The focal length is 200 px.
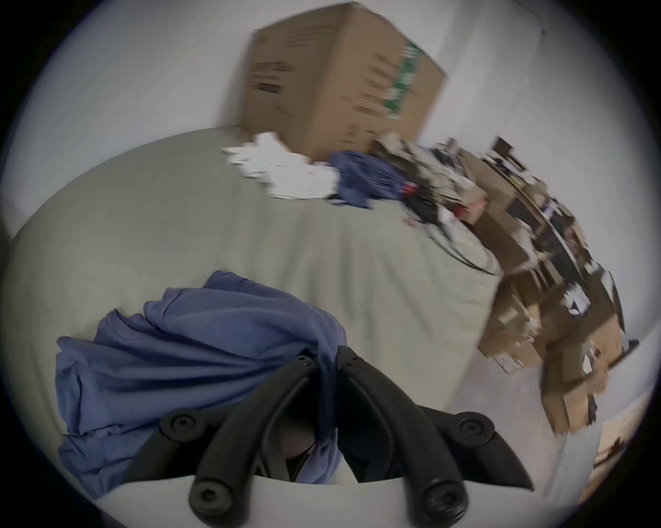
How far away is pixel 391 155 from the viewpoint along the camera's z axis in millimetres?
547

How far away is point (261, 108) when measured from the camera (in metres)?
0.52

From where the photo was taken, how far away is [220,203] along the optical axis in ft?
1.11

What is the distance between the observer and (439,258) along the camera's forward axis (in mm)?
424

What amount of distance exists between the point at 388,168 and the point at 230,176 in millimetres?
463

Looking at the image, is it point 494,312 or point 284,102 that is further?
point 494,312

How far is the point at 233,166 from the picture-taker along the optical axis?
0.44 metres

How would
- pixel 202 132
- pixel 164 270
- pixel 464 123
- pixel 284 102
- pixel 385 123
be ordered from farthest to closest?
pixel 464 123
pixel 202 132
pixel 385 123
pixel 284 102
pixel 164 270

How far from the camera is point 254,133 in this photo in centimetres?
61.2

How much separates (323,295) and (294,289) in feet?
0.14

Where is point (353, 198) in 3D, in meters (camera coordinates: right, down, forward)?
(0.054, -0.162, 0.457)

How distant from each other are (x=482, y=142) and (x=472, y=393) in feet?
8.30

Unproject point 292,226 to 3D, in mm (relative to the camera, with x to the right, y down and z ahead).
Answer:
(-70, -71, 349)

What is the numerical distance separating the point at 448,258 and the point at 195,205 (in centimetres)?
58.7

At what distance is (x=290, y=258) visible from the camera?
30.2 cm

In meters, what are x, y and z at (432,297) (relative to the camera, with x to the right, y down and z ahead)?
(0.194, 0.062, 0.338)

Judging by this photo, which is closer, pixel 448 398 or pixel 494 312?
pixel 448 398

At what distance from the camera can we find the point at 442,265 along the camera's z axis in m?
0.41

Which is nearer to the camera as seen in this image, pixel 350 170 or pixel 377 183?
pixel 350 170

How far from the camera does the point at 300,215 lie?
374 mm

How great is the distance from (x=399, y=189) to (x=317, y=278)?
1.413 ft

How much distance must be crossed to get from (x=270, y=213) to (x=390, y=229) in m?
0.27

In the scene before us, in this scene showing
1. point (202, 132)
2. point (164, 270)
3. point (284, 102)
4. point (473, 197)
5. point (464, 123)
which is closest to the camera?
point (164, 270)
